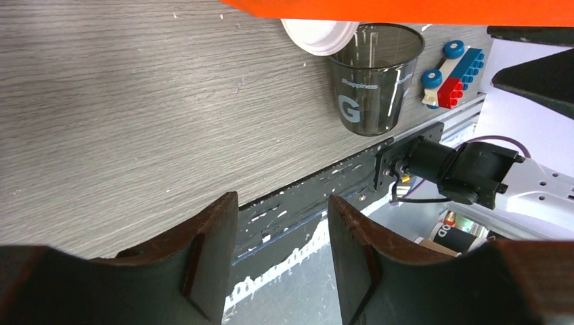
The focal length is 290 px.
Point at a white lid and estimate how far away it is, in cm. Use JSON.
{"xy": [321, 36], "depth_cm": 25.3}
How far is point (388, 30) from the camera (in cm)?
27.9
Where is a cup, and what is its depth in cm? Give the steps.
Pixel: (367, 80)
Opposite edges: (329, 61), (407, 89)
Span in the image = √((407 − 329)² + (89 − 61)²) = 83 px
Actual span ≈ 7.7 cm
Distance = focal length × actual span / span in the image = 290 × 7.7 / 83 = 26.9 cm
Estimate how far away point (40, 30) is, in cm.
15.4
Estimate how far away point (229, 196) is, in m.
0.14
